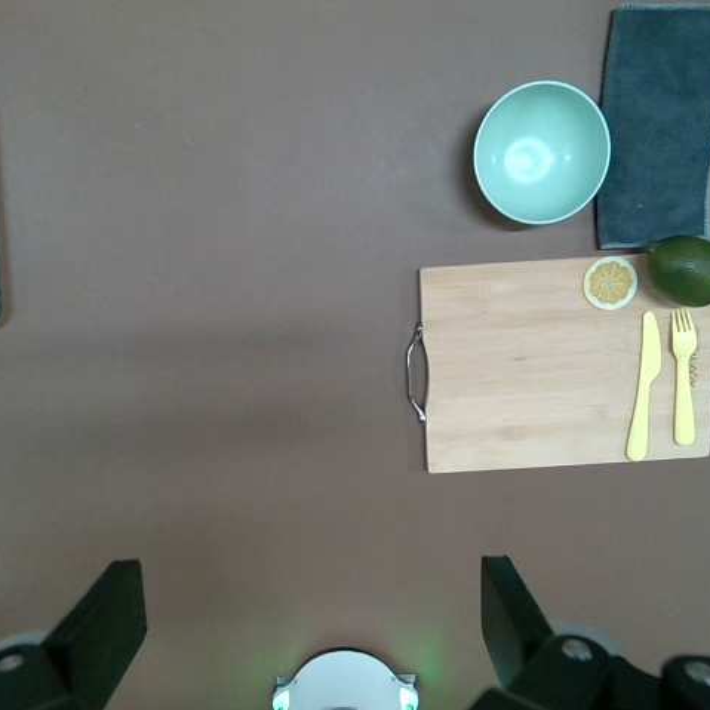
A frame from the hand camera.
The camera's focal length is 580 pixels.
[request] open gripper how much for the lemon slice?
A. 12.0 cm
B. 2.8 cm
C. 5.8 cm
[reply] C
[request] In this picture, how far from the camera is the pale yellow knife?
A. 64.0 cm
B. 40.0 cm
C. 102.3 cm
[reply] A
